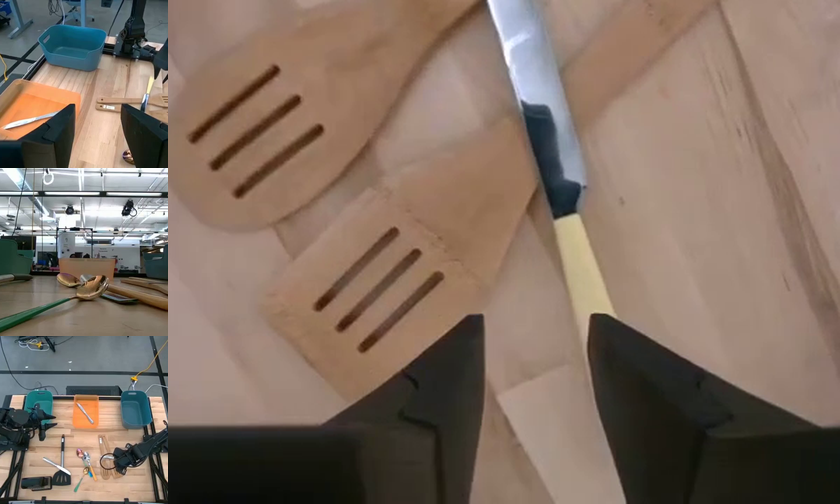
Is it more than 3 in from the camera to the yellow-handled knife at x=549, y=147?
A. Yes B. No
A.
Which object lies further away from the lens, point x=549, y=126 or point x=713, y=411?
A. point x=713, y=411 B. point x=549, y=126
B.
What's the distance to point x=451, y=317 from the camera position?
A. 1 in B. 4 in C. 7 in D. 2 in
C.
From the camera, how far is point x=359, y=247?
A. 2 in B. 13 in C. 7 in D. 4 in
C.
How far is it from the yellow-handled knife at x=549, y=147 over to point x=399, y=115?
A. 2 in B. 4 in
A.
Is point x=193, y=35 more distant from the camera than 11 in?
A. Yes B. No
B.
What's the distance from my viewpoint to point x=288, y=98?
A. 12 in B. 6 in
B.
